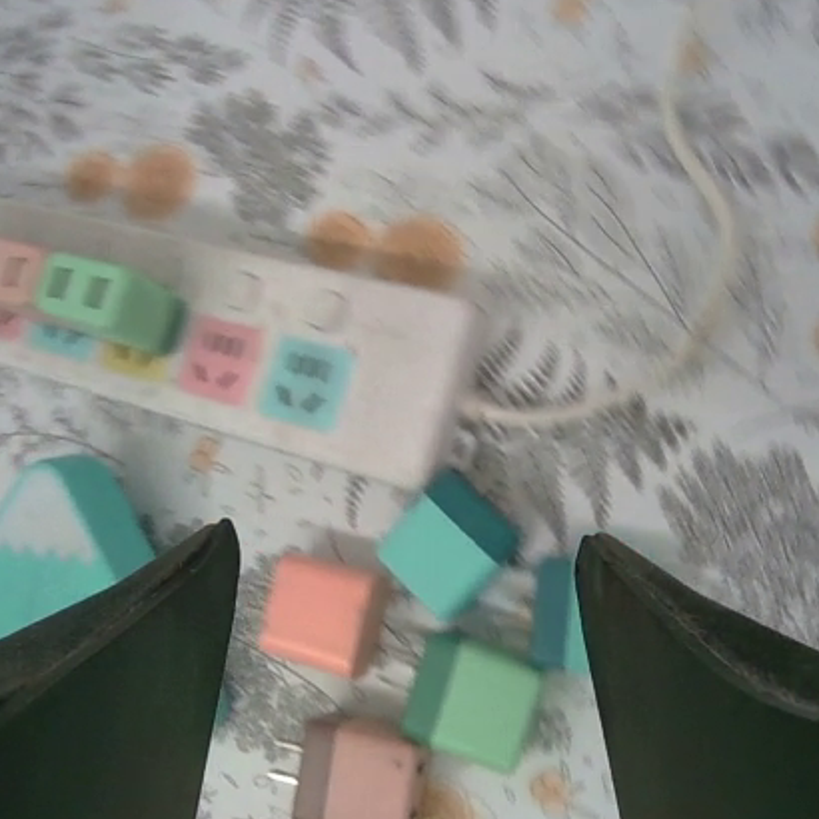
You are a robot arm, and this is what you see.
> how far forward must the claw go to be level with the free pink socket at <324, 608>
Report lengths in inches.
2.7 in
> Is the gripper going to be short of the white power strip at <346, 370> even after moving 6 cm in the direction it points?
yes
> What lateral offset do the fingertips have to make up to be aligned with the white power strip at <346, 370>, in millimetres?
left by 27 mm
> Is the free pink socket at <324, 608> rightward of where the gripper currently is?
no
